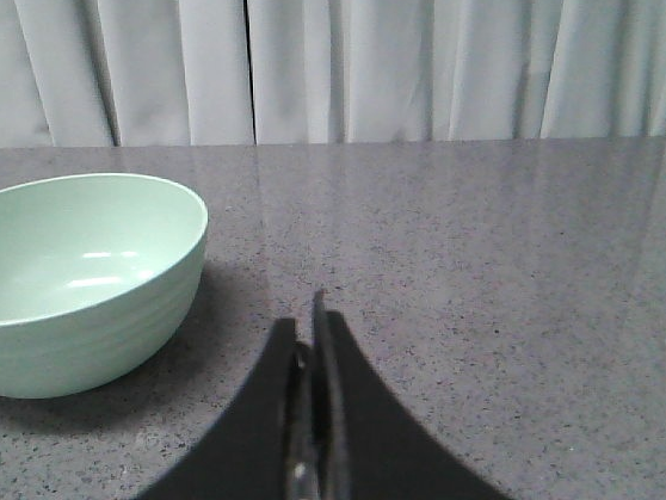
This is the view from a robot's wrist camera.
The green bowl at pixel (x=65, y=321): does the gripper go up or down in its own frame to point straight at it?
down

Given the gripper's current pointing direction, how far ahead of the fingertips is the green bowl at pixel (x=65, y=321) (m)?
0.165

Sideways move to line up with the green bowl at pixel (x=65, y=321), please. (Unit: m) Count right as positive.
-0.125

